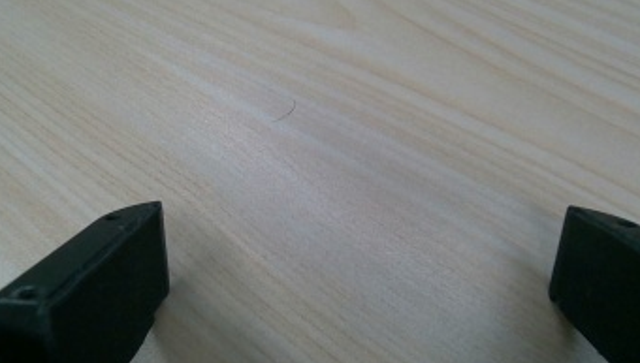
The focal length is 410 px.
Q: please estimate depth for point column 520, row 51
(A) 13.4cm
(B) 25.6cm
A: A
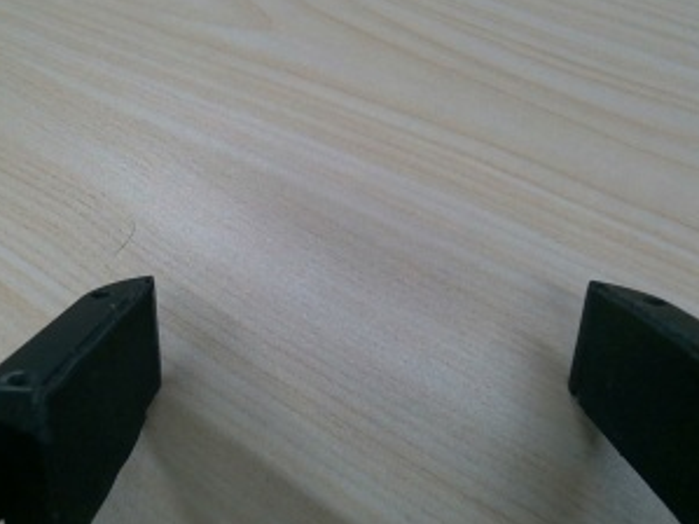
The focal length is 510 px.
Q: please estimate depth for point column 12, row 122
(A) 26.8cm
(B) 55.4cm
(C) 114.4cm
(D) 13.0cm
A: D
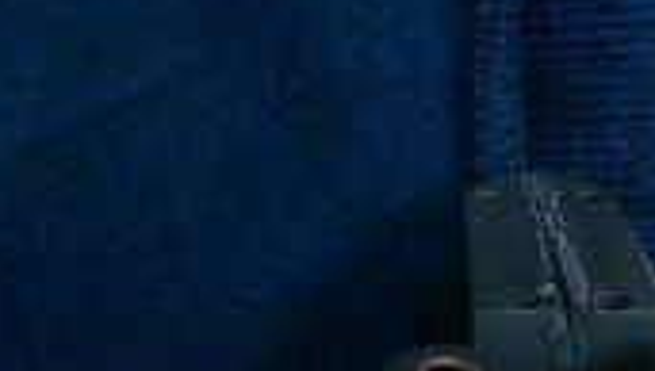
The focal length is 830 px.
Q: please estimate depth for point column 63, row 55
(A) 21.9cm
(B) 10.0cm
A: B
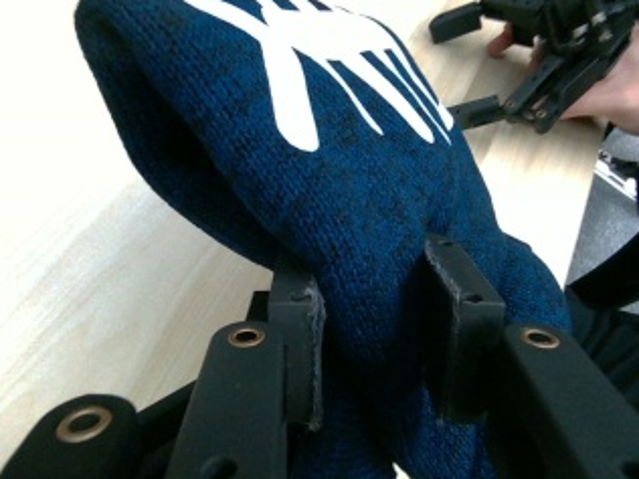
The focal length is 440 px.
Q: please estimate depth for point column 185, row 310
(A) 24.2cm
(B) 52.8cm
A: A
